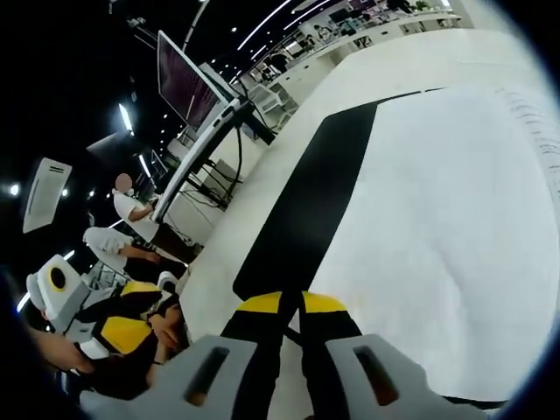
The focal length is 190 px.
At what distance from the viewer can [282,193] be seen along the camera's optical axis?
0.245 meters

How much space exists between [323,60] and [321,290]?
8.772 feet

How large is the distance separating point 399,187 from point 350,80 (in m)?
0.399

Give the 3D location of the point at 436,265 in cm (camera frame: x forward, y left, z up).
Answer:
(7.7, -8.5, -2.9)

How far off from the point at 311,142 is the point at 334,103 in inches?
5.13

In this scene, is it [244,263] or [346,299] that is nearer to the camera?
[346,299]

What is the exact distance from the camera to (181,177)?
0.270 m

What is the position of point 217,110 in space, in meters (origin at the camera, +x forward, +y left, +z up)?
(0.302, 0.136, 0.202)

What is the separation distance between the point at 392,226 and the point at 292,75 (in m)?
2.715

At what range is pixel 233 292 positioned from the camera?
195mm

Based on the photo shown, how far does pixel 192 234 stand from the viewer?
5.062 feet

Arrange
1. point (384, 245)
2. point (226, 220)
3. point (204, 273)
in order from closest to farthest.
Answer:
1. point (384, 245)
2. point (204, 273)
3. point (226, 220)

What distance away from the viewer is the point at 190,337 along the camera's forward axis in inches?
7.89

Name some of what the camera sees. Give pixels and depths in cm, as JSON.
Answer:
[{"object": "page", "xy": [437, 219], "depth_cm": 9.0}]

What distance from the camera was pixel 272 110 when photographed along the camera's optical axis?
9.035ft

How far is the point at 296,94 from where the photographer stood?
224.2 cm

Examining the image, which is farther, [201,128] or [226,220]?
[201,128]

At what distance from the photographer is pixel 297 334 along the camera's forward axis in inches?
4.59
